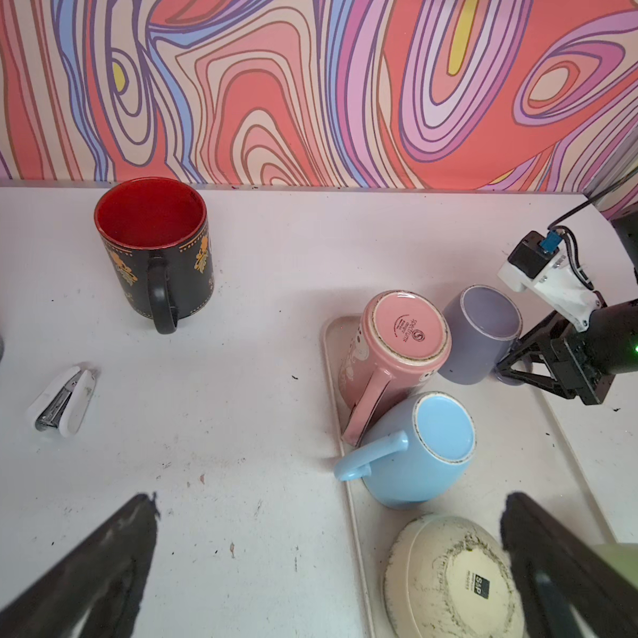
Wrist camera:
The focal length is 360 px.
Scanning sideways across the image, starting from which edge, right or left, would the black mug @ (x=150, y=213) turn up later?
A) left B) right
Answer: B
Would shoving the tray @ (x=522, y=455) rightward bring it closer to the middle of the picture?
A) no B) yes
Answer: A
